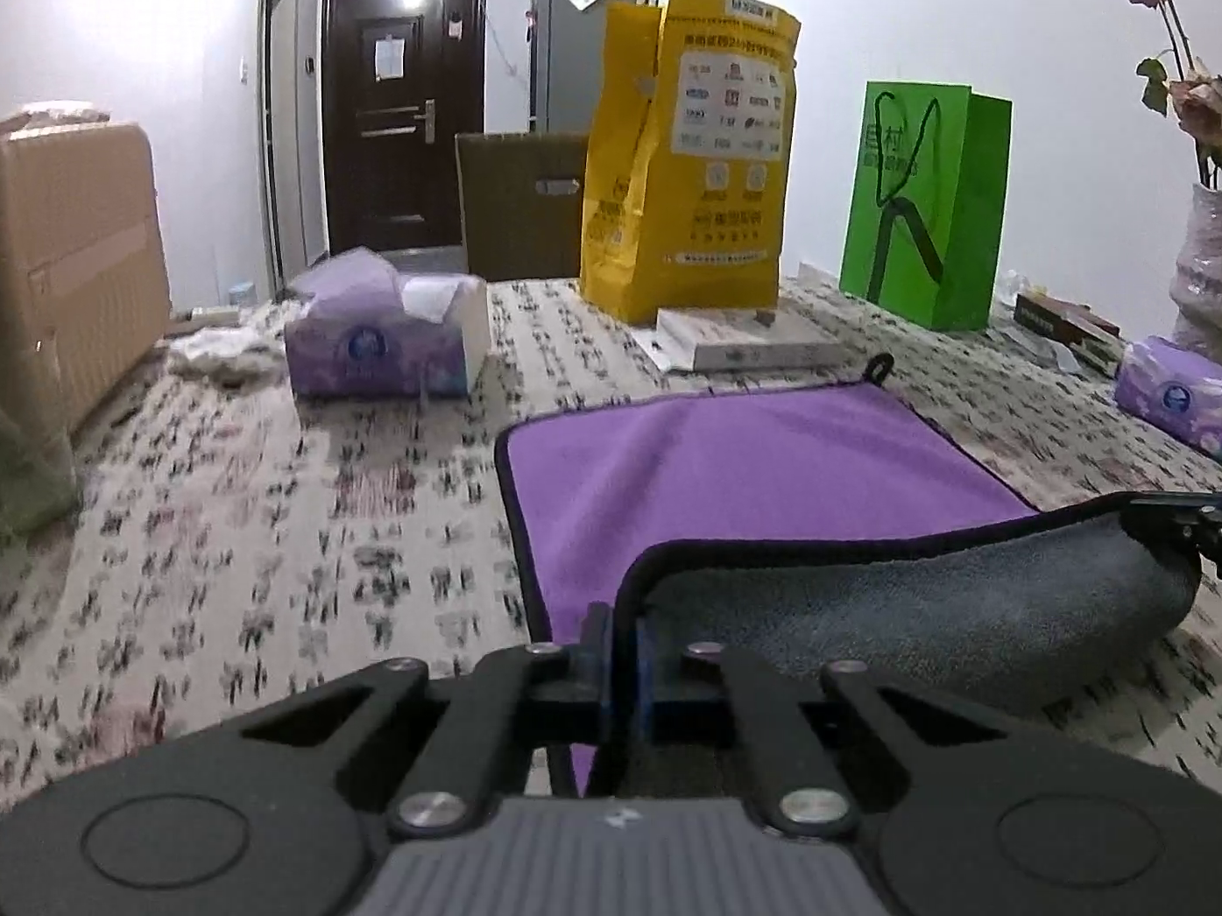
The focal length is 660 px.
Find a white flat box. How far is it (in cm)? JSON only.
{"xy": [752, 343], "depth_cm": 48.7}
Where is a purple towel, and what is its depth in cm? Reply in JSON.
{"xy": [744, 461], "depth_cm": 35.8}
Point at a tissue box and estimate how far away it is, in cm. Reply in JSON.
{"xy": [384, 339], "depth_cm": 40.7}
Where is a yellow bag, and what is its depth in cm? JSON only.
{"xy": [691, 164], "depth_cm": 51.1}
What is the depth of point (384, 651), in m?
0.230
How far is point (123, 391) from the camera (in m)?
0.438
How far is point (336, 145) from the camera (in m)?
3.866
